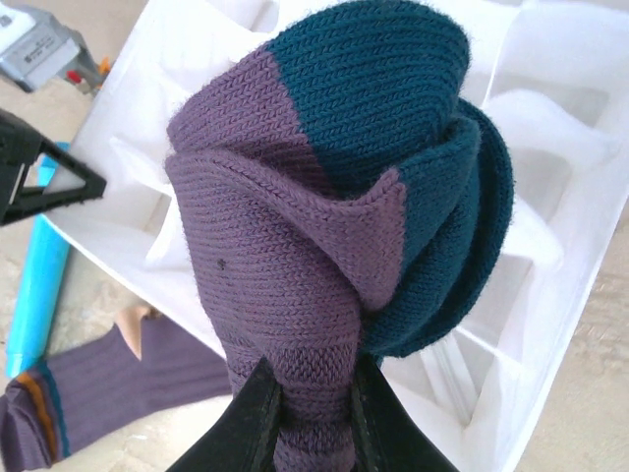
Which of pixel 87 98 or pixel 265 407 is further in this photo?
pixel 87 98

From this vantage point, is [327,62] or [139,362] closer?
[327,62]

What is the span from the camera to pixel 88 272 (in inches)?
15.61

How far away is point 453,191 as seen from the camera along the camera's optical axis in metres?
0.07

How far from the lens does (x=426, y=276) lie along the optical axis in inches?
3.10

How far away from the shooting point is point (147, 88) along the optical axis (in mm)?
286

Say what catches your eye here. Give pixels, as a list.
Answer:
- rolled sock (334, 197)

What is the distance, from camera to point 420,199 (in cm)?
6.5

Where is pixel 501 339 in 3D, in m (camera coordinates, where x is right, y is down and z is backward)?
(0.134, 0.075, -0.273)

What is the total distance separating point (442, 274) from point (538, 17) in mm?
269

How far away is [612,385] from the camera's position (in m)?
0.25

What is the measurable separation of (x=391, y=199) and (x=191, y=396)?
337 millimetres

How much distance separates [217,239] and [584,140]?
11.06 inches

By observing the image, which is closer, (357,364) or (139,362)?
(357,364)

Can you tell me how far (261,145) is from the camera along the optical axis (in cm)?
7.0

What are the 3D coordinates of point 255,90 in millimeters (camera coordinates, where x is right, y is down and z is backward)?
(-10, -25, -67)

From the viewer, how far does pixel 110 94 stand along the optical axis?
0.884ft

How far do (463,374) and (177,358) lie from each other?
0.24 meters
